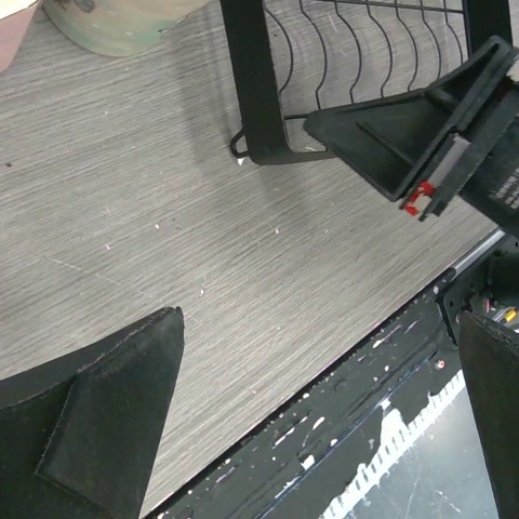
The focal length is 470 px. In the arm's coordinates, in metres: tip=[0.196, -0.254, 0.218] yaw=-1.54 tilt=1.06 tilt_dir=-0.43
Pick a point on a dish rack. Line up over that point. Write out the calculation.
Dish rack: at (325, 53)
Going straight down, the gripper lands at: (134, 295)
Error right in the picture ≈ 0.152 m
Error up in the picture ≈ 0.202 m
Picture right, in the arm's axes = (cos(yaw), sin(yaw)) = (cos(-1.54), sin(-1.54)) = (0.031, -1.000)
Picture up, in the arm's axes = (-sin(yaw), cos(yaw)) = (1.000, 0.031)
Move = error right · picture right + error up · picture up = 0.152 · (0.031, -1.000) + 0.202 · (1.000, 0.031) = (0.207, -0.146) m
Target = tip + move = (0.196, -0.254) + (0.207, -0.146) = (0.403, -0.400) m
Length of the move = √(0.207² + (-0.146)²) = 0.253 m
Already lined up (within 0.02 m)? 0.253 ≥ 0.02, so no
